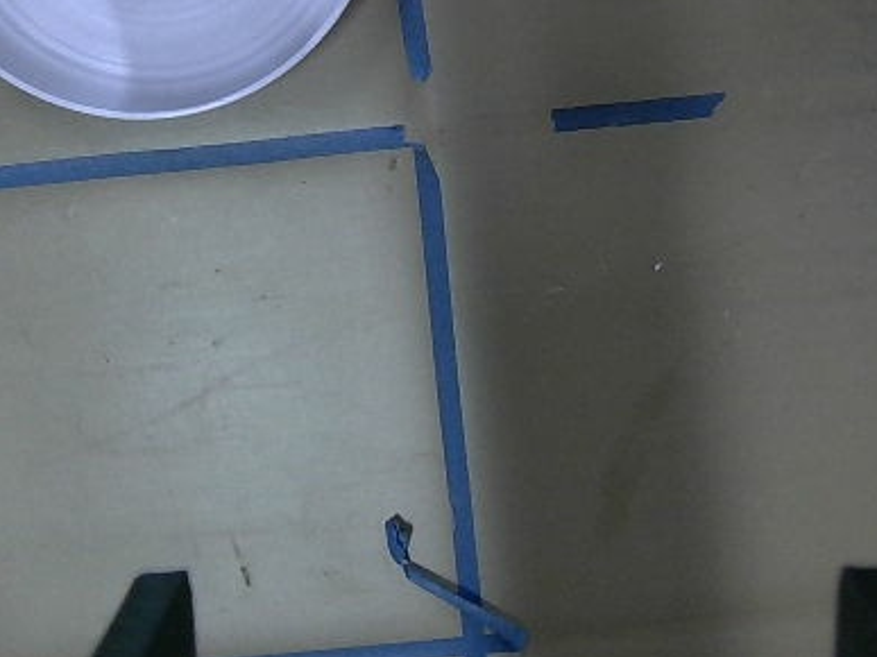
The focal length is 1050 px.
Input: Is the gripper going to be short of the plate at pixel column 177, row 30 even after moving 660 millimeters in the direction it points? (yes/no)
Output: no
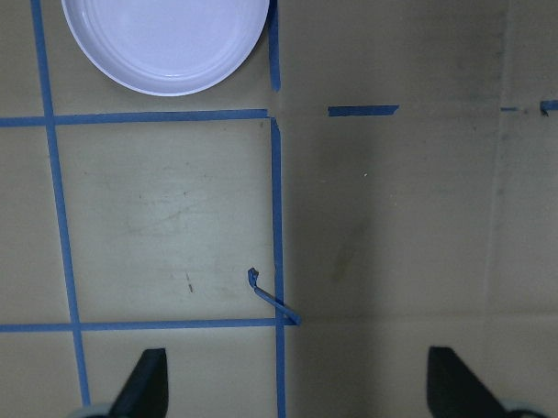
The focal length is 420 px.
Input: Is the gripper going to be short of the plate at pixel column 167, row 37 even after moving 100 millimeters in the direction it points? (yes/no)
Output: yes
